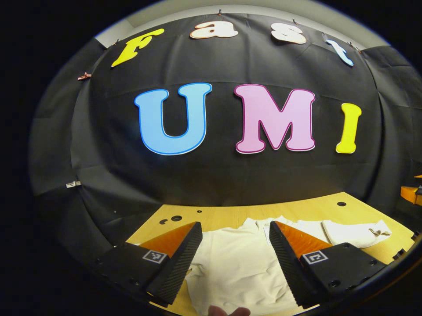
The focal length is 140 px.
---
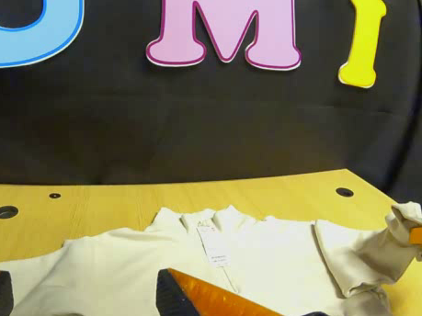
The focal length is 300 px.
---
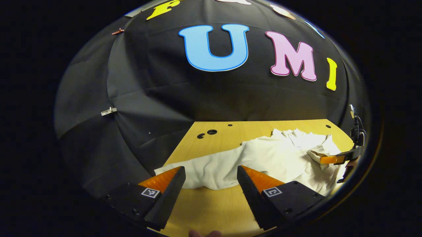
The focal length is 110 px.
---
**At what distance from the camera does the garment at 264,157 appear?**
30.1 centimetres

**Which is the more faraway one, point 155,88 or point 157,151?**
point 157,151

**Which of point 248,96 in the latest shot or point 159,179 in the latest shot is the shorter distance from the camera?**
point 159,179 in the latest shot

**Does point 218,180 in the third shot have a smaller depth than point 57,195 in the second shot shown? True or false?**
true

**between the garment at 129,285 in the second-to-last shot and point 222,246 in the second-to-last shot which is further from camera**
point 222,246 in the second-to-last shot

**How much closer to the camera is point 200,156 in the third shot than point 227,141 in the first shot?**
17.7 centimetres

